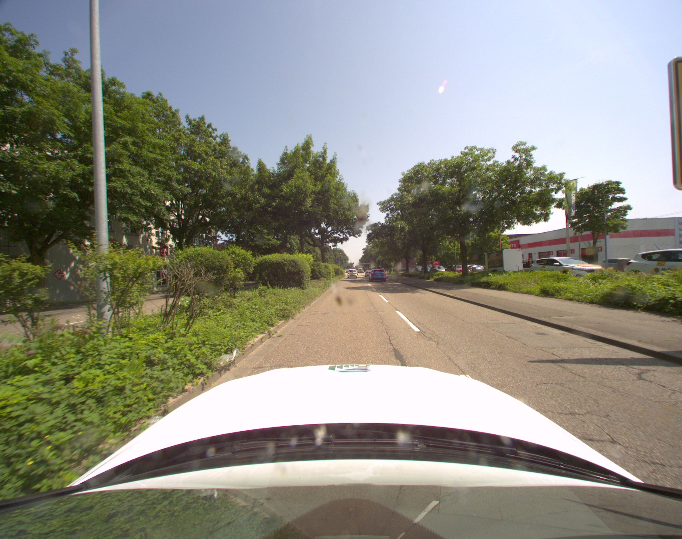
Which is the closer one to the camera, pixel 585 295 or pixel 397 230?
pixel 585 295

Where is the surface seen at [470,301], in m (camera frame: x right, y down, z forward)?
(5.49, 1.46, 11.20)

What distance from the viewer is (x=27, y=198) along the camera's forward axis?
10.6m

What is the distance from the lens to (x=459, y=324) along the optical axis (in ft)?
22.9

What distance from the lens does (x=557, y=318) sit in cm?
684

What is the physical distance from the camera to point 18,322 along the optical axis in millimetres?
3976

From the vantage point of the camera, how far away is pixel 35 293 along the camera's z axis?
4047 mm

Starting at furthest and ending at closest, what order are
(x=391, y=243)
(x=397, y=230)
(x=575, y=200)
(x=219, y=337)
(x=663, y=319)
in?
(x=391, y=243) > (x=397, y=230) > (x=575, y=200) > (x=663, y=319) > (x=219, y=337)

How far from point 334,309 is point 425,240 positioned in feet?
77.0

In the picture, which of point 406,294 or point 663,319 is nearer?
point 663,319

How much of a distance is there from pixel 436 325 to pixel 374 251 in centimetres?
5540

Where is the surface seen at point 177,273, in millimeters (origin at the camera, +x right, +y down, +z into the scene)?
(-2848, 91, 4309)

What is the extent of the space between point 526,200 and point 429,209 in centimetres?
664

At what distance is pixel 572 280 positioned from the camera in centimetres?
1168

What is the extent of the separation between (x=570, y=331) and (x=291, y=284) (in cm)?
1068

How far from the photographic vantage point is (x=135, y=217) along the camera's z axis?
1372cm

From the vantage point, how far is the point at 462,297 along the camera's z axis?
1226cm

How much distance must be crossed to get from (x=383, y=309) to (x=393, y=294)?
587cm

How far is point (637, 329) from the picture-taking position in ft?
17.9

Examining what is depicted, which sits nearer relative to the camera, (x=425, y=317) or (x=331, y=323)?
(x=331, y=323)

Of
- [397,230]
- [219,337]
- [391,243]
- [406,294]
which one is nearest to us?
[219,337]

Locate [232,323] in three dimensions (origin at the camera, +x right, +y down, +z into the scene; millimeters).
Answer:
(-2432, 1173, 5487)

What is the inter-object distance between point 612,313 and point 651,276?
331 cm
